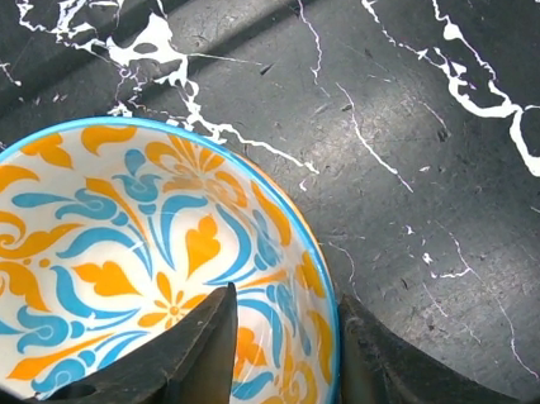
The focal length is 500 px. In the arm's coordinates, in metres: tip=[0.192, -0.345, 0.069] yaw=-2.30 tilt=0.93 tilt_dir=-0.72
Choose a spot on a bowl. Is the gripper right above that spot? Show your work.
Bowl: at (100, 227)
Spot straight below the gripper: (285, 301)
Gap right in the image ≈ -0.067 m
Gap up in the image ≈ 0.026 m
Image right, in the arm's axes = (cos(yaw), sin(yaw)) = (cos(-2.30), sin(-2.30)) = (-0.666, -0.746)
Image up, in the arm's axes = (-sin(yaw), cos(yaw)) = (0.746, -0.666)
Move = gap right × image right + gap up × image up = -0.067 × (-0.666, -0.746) + 0.026 × (0.746, -0.666) = (0.064, 0.033) m
Goal = tip + move = (0.192, -0.345) + (0.064, 0.033) = (0.256, -0.312) m
Length of the move = √(0.064² + 0.033²) = 0.072 m
Lined up (within 0.02 m)? 0.072 ≥ 0.02, so no
